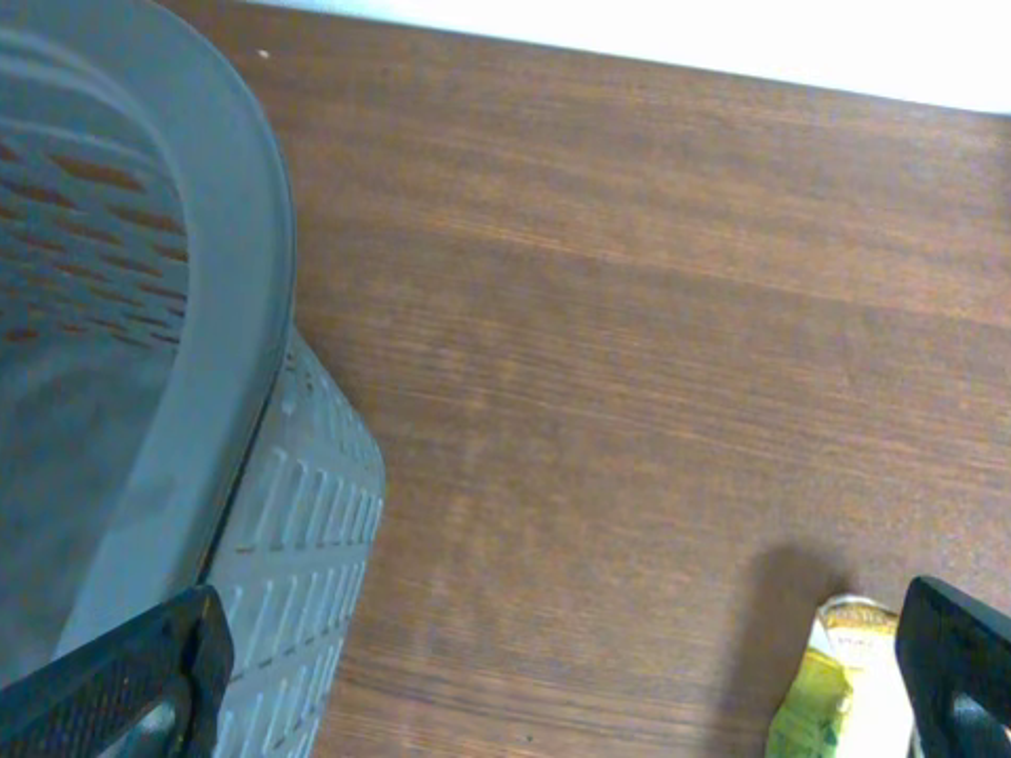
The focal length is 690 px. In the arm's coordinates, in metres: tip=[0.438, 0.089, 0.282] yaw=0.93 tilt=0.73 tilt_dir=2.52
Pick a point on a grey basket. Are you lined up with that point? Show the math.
Grey basket: pixel (83, 316)
Spot straight below the gripper: (573, 586)
Offset right in the picture ~ -0.259 m
Offset up in the picture ~ 0.131 m
Picture right, in the arm's axes = (cos(yaw), sin(yaw)) = (cos(0.93), sin(0.93)) = (0.598, 0.802)
Picture up, in the arm's axes = (-sin(yaw), cos(yaw)) = (-0.802, 0.598)
Move = offset right * picture right + offset up * picture up = -0.259 * (0.598, 0.802) + 0.131 * (-0.802, 0.598) = (-0.260, -0.129) m
New position = tip + move = (0.438, 0.089) + (-0.260, -0.129) = (0.178, -0.040) m
Distance to move = sqrt((-0.260)**2 + (-0.129)**2) = 0.290 m
Lined up (within 0.02 m)? 0.290 >= 0.02, so no
